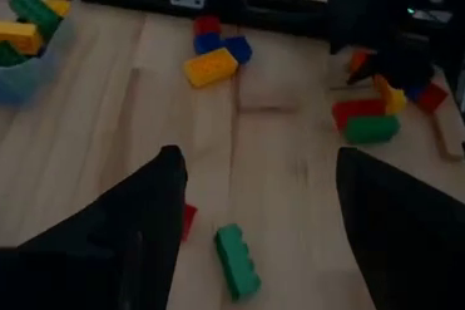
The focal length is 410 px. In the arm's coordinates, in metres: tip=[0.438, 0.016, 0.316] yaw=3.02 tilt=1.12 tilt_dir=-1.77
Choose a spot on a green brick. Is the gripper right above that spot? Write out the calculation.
Green brick: at (242, 277)
Where the gripper would land: below the picture
Offset right in the picture ≈ 0.043 m
Offset up in the picture ≈ 0.074 m
Picture right, in the arm's axes = (cos(yaw), sin(yaw)) = (cos(3.02), sin(3.02)) = (-0.993, 0.121)
Picture up, in the arm's axes = (-sin(yaw), cos(yaw)) = (-0.121, -0.993)
Move = offset right × picture right + offset up × picture up = 0.043 × (-0.993, 0.121) + 0.074 × (-0.121, -0.993) = (-0.052, -0.068) m
Goal = tip + move = (0.438, 0.016) + (-0.052, -0.068) = (0.386, -0.052) m
Length of the move = √((-0.052)² + (-0.068)²) = 0.086 m
Lined up (within 0.02 m)? 0.086 ≥ 0.02, so no
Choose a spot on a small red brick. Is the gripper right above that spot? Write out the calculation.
Small red brick: at (356, 108)
Where the gripper would land: below the picture
Offset right in the picture ≈ 0.199 m
Offset up in the picture ≈ 0.295 m
Picture right, in the arm's axes = (cos(yaw), sin(yaw)) = (cos(3.02), sin(3.02)) = (-0.993, 0.121)
Picture up, in the arm's axes = (-sin(yaw), cos(yaw)) = (-0.121, -0.993)
Move = offset right × picture right + offset up × picture up = 0.199 × (-0.993, 0.121) + 0.295 × (-0.121, -0.993) = (-0.233, -0.269) m
Goal = tip + move = (0.438, 0.016) + (-0.233, -0.269) = (0.205, -0.253) m
Length of the move = √((-0.233)² + (-0.269)²) = 0.356 m
Lined up (within 0.02 m)? 0.356 ≥ 0.02, so no
